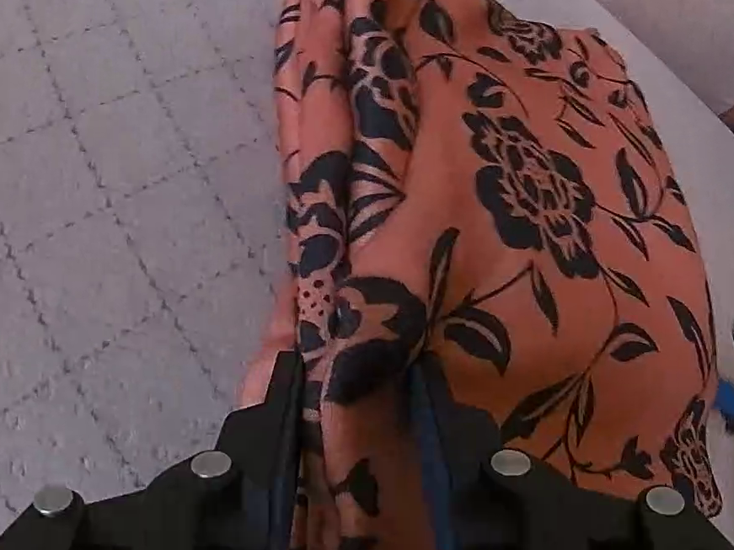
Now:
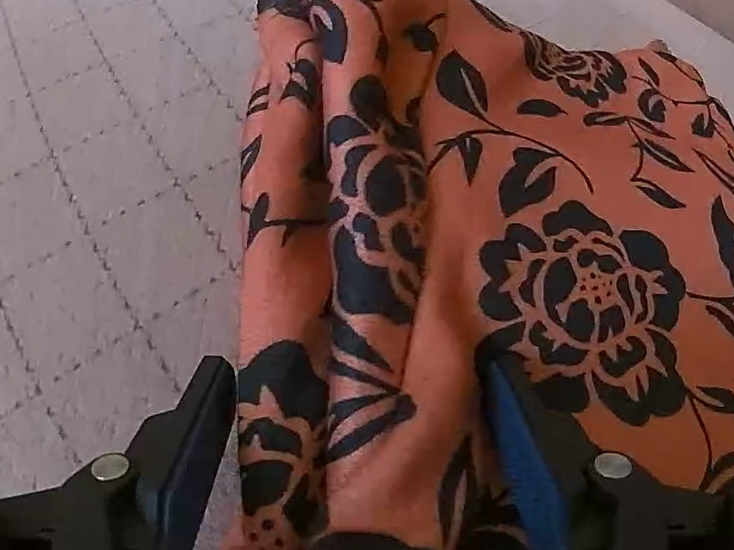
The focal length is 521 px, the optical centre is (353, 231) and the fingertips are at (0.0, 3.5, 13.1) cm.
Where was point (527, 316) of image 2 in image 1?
[501, 165]
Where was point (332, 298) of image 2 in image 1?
[354, 130]
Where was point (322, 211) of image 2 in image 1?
[347, 78]
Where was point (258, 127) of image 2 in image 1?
[290, 32]
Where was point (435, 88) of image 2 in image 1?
[417, 23]
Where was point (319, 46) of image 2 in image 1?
out of view
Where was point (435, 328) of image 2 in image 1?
[427, 159]
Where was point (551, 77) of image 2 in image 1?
[503, 34]
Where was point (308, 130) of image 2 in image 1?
[339, 25]
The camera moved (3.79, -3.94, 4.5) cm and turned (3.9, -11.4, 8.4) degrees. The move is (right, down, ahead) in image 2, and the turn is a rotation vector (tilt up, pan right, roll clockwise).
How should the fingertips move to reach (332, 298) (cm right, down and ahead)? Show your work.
Match in image 1: (354, 130)
Lens distortion: small
Corrected for the turn = (354, 130) rotated by (-3.9, 11.4, -8.4) degrees = (446, 158)
Disparity in y = 158 − 298 = -140 px
Pixels from centre = 158 − 231 = -73 px
Depth = (focal length × move down − pixels from centre × move ahead) ÷ disparity = (521 × (-3.94) − (-73) × 4.5) ÷ (-140) = (-2052.74 − (-328.5)) ÷ (-140) = -1724.24 ÷ (-140) = 12.3 cm
Right of the camera = (x − centre x) × depth ÷ focal length = (332 − 353) × 12.3 ÷ 521 = -0.5 cm
Down from the camera = (y − centre y) × depth ÷ focal length = (298 − 231) × 12.3 ÷ 521 = 1.6 cm
Offset = (right, down, depth) − fingertips = (-0.5, 1.6, 12.3) − (0.0, 3.5, 13.1) = (-0.5, -1.9, -0.8) cm
Is that point where the fingertips would close? no
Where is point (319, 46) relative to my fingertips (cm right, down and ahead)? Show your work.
Match in image 1: out of view, so can't triangulate
Depth by eye ≈ 15.3 cm
Right of the camera ≈ -1.0 cm
Down from the camera ≈ -5.7 cm
Offset = (right, down, depth) − fingertips = (-1.0, -5.7, 15.3) − (0.0, 3.5, 13.1) = (-1.0, -9.2, 2.2) cm
Is that point where the fingertips would close? no
